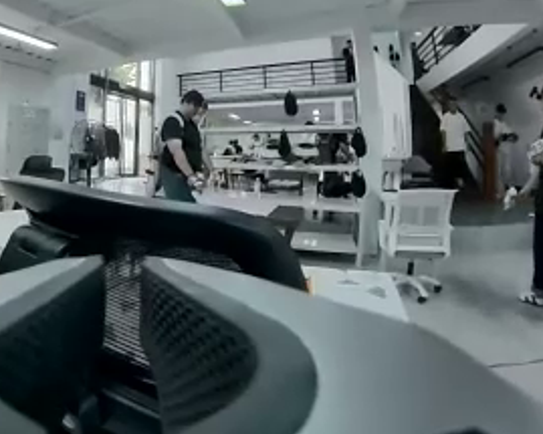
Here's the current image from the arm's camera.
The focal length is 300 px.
Q: how far between the surface at 116,35 and the surface at 354,243
I need it in metres.
A: 4.3 m
Q: Distance of the surface at 116,35 from the lens in metres?
A: 3.5 m
Q: Which is closest to the camera between the surface at 354,243 and the surface at 21,9?
A: the surface at 21,9
Q: From where this photo was taken, how far away is the surface at 388,134 in metres?
A: 5.8 m
